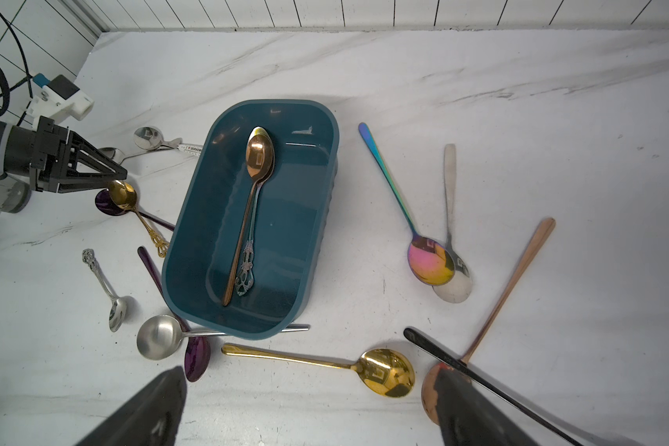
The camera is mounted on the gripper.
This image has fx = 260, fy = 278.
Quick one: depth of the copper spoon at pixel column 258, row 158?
Approximately 34.1 centimeters
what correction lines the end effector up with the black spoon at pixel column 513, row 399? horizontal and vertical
17.7 centimeters to the right; 13.3 centimeters down
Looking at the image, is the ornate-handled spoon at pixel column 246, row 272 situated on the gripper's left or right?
Left
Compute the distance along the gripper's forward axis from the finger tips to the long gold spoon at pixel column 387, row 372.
Approximately 9.9 centimeters
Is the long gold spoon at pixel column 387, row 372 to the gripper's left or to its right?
Right
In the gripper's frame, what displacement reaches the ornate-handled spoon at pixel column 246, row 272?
8.0 centimeters to the left; 9.6 centimeters down; 20.8 centimeters forward
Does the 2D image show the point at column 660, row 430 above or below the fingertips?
Below
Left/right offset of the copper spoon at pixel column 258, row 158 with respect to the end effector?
6.7 centimeters to the left
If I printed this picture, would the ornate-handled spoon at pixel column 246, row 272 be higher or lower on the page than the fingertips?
Higher
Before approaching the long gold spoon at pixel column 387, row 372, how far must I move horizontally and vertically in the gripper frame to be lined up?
7.0 centimeters to the right; 12.2 centimeters down
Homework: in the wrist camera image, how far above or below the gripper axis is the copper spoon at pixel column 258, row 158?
1.8 centimeters up
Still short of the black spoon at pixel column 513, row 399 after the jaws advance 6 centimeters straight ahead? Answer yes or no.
Yes
